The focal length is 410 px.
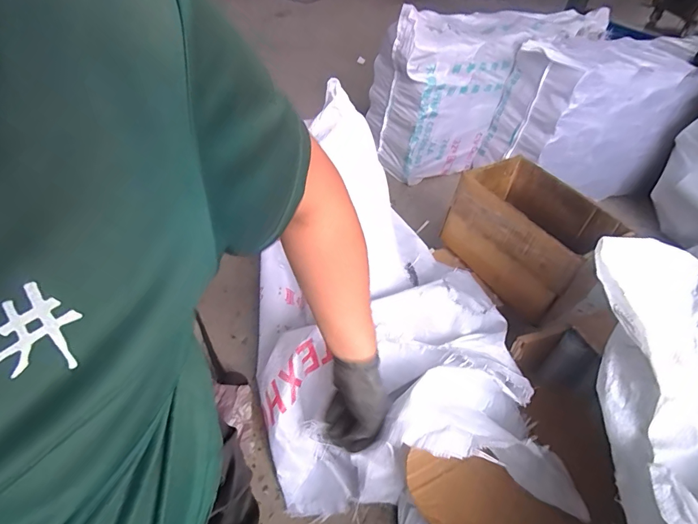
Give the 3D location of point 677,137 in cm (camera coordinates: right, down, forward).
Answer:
(100.3, -37.9, 124.4)

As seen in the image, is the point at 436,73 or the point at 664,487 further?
the point at 436,73

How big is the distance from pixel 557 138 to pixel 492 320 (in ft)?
2.44

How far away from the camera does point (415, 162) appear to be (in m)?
1.37

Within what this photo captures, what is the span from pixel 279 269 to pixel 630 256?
0.70 metres

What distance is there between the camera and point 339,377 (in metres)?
0.58

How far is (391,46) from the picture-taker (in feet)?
3.89

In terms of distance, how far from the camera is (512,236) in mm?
827

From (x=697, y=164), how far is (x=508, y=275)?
2.688ft

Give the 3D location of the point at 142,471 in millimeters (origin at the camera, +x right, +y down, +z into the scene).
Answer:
(-124, 126, 246)

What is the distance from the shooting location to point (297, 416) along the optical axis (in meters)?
0.73

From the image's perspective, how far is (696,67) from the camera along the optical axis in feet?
3.88

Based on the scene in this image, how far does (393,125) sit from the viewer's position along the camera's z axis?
4.480 ft

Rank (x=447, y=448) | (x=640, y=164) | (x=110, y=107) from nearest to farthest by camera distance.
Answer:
(x=110, y=107) < (x=447, y=448) < (x=640, y=164)

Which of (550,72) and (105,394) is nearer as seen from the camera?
(105,394)

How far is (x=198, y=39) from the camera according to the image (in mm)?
200

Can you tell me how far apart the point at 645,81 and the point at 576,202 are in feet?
2.07

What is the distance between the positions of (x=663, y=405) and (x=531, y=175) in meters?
0.65

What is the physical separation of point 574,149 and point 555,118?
0.13m

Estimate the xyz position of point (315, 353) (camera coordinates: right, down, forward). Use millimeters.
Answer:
(-61, 170, 753)

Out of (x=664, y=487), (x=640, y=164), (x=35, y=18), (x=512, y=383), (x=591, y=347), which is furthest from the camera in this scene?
(x=640, y=164)

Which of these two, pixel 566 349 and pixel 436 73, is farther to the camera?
pixel 436 73

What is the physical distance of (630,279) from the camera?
450mm
